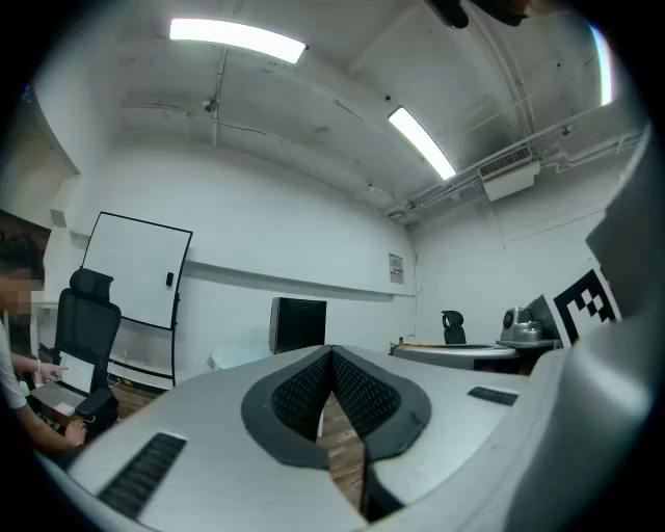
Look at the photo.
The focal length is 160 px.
(1) I'm trying to tell which is farther from the camera, the spot at pixel (458, 294) or the spot at pixel (196, 323).
a. the spot at pixel (458, 294) b. the spot at pixel (196, 323)
Solution: a. the spot at pixel (458, 294)
(2) Estimate the distance from the camera to the spot at pixel (253, 153).
a. 14.3 feet b. 9.1 feet c. 5.7 feet d. 22.6 feet
Solution: c. 5.7 feet
(3) Check which of the spot at pixel (338, 169) and the spot at pixel (342, 350) is farther from the camera.
a. the spot at pixel (342, 350) b. the spot at pixel (338, 169)
Solution: b. the spot at pixel (338, 169)
(4) How far does the spot at pixel (192, 258) lie from the point of view of this shot?
a. 2.6 feet b. 4.1 feet
Solution: b. 4.1 feet
(5) Need depth of the spot at pixel (263, 282) from the camera.
a. 5.6 feet b. 1.2 feet c. 2.6 feet
Solution: a. 5.6 feet
(6) Tell me how far it is between the spot at pixel (342, 350) and the spot at pixel (263, 282).
a. 22.1 feet b. 42.9 feet c. 5.9 feet d. 11.4 feet
Solution: c. 5.9 feet
